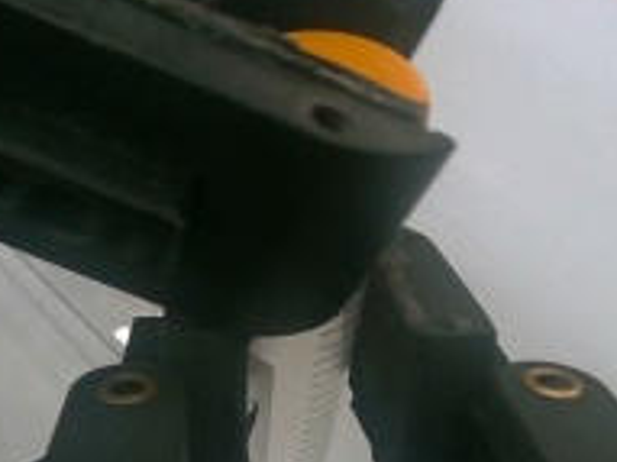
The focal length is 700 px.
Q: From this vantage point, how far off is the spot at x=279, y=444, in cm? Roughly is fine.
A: 12cm.
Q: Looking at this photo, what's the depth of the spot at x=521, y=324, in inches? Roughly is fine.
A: 9in.
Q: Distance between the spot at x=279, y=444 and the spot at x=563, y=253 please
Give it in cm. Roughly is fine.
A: 17cm.
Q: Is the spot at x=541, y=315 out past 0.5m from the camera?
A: No.
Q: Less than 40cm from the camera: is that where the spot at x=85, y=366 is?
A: Yes.
